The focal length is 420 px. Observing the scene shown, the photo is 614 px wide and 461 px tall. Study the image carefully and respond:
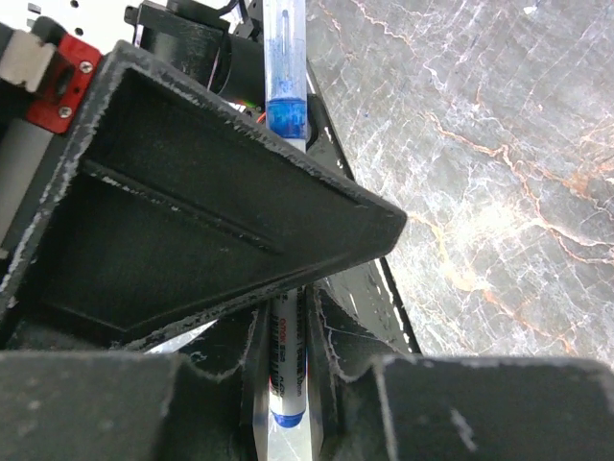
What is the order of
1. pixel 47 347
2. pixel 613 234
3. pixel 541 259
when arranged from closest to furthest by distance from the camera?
pixel 47 347 < pixel 613 234 < pixel 541 259

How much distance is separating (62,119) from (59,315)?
4.0 cm

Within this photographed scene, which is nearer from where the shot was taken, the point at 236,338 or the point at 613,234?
the point at 236,338

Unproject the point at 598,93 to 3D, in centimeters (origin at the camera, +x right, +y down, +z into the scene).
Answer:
(15.0, -7.0, 21.6)

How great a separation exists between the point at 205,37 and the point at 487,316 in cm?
29.4

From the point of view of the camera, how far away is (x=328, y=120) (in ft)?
1.212

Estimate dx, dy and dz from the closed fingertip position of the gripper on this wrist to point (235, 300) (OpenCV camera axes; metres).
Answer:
(-0.011, 0.000, -0.049)

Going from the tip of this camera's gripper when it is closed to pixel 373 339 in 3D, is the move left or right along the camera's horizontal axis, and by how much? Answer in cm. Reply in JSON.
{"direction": "right", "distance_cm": 2.0}

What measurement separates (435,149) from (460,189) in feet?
0.115

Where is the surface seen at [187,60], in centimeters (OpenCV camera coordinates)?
(-9.7, -13.7, 33.1)

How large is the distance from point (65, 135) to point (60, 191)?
0.046ft

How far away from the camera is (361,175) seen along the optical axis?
1.114 feet

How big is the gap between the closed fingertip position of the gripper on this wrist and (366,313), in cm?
19.6

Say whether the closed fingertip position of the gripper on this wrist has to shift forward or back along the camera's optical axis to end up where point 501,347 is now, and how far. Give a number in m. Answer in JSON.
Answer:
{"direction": "forward", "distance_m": 0.102}

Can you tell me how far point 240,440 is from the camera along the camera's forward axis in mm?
63

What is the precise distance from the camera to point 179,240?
0.090 meters

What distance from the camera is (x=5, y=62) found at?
0.231 feet

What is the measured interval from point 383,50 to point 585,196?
18.3 centimetres

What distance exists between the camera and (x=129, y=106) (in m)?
0.078

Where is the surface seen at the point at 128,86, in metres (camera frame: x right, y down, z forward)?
(-0.033, -0.027, 0.076)

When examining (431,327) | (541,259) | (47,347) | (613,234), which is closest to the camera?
(47,347)

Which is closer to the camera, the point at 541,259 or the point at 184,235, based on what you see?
the point at 184,235

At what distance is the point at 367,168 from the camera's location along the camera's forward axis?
0.334 metres

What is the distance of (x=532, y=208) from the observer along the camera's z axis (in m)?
0.239

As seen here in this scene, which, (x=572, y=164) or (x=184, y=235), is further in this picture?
(x=572, y=164)

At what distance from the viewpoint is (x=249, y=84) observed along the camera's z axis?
38.6 centimetres

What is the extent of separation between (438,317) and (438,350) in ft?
0.072
